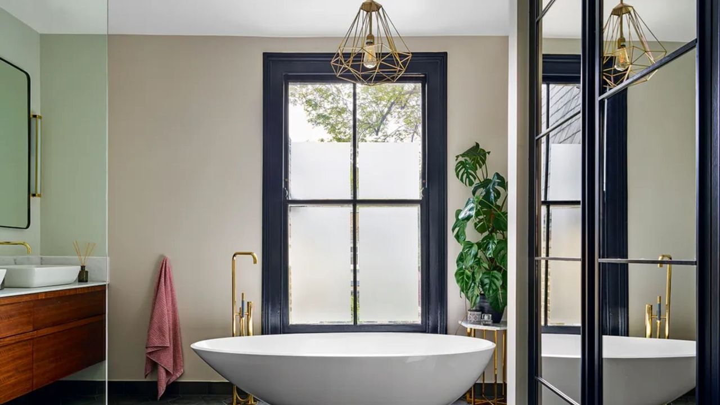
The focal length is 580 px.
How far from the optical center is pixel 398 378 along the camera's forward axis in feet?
10.00

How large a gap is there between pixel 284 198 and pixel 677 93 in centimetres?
305

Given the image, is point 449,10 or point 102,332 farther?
point 449,10

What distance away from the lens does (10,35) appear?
3.96ft

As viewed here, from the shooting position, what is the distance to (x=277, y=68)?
411cm

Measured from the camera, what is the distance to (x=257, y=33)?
4.05m

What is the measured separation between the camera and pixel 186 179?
4.08 metres

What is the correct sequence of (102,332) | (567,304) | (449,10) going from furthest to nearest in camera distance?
(449,10)
(567,304)
(102,332)

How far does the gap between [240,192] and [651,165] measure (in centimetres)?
304

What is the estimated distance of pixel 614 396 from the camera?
5.63ft

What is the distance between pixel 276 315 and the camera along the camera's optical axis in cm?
403

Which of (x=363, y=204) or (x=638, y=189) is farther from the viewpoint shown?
(x=363, y=204)

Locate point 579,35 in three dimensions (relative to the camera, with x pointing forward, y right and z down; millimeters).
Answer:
(1985, 749, -572)

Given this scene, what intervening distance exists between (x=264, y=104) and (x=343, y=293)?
1453 millimetres

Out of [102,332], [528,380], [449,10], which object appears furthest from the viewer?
[449,10]

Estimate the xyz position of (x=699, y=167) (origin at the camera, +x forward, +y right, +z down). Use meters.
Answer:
(1.26, 0.74, -0.08)

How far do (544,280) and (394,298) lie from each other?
1.96m

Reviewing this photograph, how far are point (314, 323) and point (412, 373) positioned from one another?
1.21 m

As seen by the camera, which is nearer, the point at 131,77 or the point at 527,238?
the point at 527,238

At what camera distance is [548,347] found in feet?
7.32

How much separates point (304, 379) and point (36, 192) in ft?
6.72

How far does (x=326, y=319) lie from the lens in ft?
13.5

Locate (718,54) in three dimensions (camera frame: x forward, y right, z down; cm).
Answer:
(121, 75, -31)
